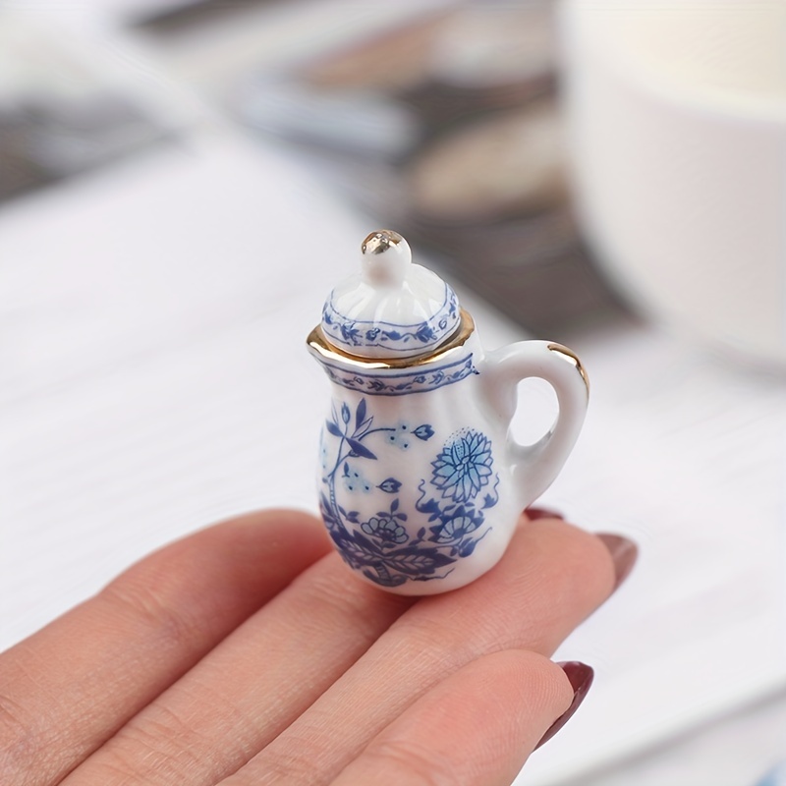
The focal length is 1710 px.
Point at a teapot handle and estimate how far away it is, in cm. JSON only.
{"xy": [569, 402], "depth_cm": 20.5}
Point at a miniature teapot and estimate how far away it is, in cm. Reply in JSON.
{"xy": [428, 427], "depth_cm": 20.0}
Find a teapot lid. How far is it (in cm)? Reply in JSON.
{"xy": [390, 304], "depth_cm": 19.4}
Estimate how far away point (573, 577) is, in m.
0.22
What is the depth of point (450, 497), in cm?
20.3
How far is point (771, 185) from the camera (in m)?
0.26
